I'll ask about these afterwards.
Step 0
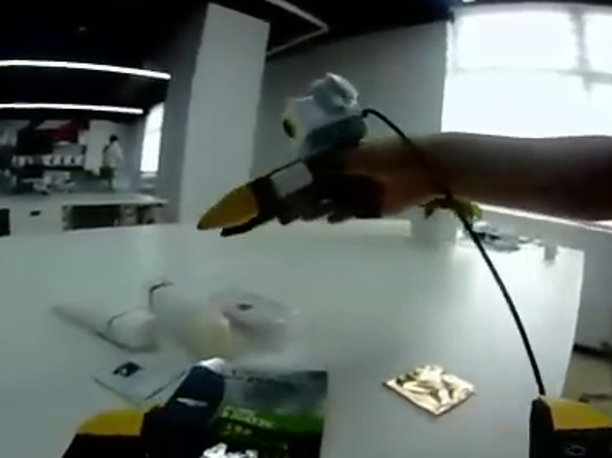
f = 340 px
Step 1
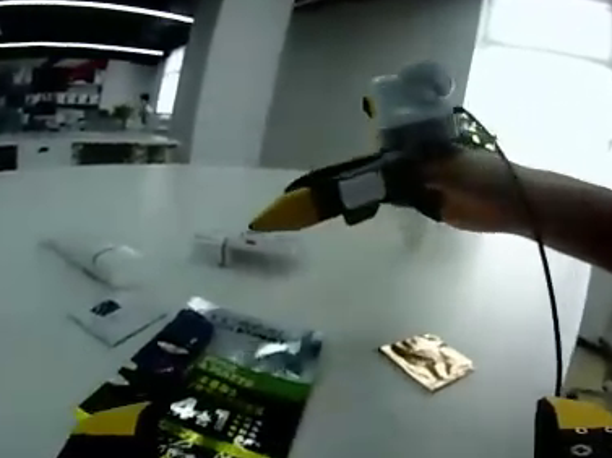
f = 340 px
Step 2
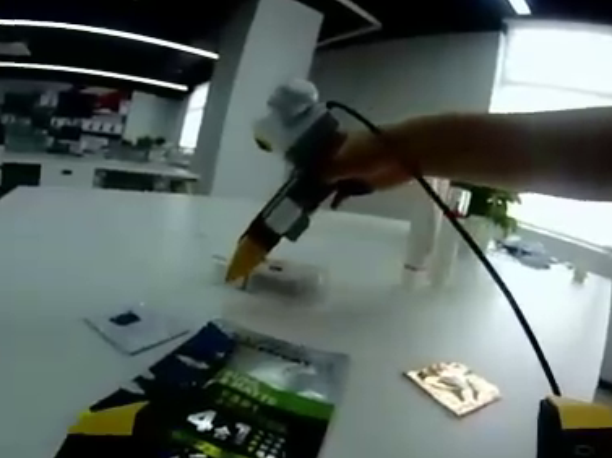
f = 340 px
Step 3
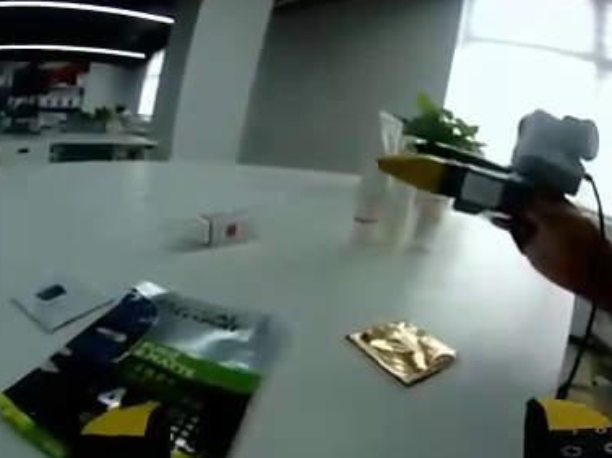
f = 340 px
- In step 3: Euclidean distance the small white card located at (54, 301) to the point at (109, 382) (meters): 0.106
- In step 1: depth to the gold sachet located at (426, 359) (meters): 0.250
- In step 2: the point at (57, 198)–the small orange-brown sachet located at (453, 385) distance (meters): 0.838
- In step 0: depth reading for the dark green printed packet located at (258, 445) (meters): 0.184
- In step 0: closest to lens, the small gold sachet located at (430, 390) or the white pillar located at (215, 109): small gold sachet
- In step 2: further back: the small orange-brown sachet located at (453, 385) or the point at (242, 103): point at (242, 103)
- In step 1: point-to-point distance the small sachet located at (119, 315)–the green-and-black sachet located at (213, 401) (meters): 0.120
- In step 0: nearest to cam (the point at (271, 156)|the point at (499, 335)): point at (499, 335)
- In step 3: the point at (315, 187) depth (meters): 1.001
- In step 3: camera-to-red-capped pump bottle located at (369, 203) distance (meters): 0.459
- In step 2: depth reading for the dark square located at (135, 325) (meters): 0.238
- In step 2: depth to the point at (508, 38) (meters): 2.155
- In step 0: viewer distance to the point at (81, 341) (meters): 0.286
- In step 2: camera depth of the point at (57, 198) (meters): 0.649
